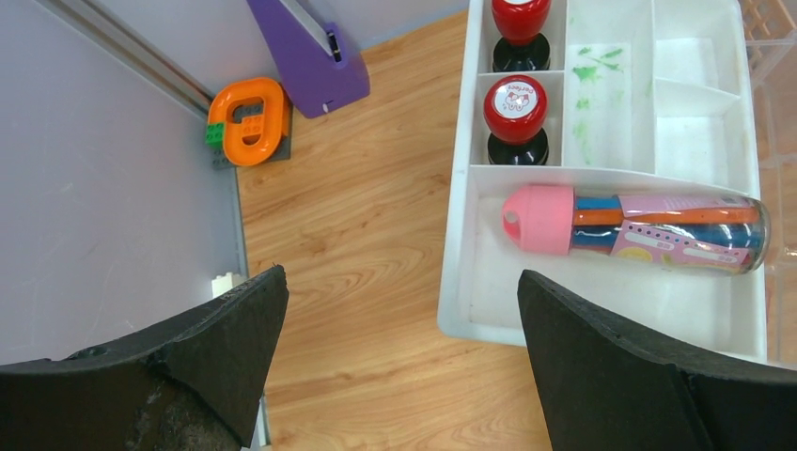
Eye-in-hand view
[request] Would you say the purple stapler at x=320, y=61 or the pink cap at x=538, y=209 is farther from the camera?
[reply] The purple stapler
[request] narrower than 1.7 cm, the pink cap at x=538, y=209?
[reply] No
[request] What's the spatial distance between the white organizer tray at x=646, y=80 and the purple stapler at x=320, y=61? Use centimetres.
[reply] About 38.1 cm
